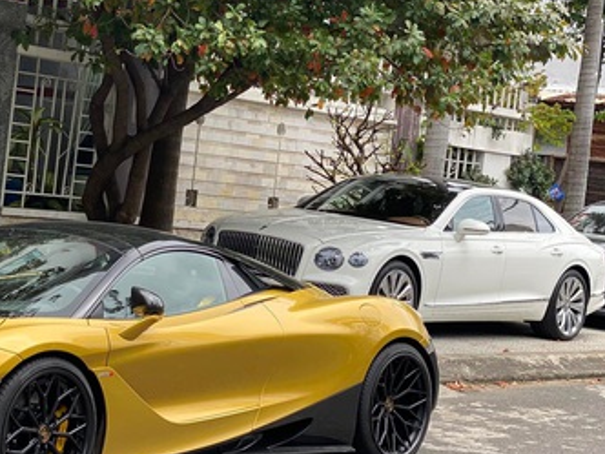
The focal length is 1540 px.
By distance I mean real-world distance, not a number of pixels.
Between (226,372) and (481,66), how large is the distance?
7835 millimetres

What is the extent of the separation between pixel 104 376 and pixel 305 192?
52.0 ft

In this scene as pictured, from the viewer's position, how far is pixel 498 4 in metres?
14.7

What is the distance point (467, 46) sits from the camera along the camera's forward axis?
1474cm

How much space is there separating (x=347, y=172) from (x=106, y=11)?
8603mm

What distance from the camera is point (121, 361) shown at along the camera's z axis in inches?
286

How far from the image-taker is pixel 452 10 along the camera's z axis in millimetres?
14524

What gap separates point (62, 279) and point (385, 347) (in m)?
2.15

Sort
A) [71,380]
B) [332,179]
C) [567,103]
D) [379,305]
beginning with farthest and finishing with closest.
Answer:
[567,103] > [332,179] > [379,305] > [71,380]

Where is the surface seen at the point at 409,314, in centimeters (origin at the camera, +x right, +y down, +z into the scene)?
(63, 52, 922)

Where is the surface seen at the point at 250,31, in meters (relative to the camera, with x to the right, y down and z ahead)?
(-0.45, -1.71, 13.41)

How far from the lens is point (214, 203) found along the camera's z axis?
2144 cm

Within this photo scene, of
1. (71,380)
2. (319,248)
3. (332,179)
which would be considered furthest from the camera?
(332,179)

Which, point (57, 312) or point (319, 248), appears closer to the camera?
point (57, 312)

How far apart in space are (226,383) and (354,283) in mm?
5799

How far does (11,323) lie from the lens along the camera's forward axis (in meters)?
6.98

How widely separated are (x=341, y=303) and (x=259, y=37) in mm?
5156

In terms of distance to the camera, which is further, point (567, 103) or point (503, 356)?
point (567, 103)

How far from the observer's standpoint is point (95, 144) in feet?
57.2

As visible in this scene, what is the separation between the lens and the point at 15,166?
1820 cm

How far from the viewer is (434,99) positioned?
48.4ft

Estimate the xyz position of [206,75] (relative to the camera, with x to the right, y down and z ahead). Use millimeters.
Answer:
(-889, -1406, 14235)

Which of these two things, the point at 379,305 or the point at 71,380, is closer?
the point at 71,380
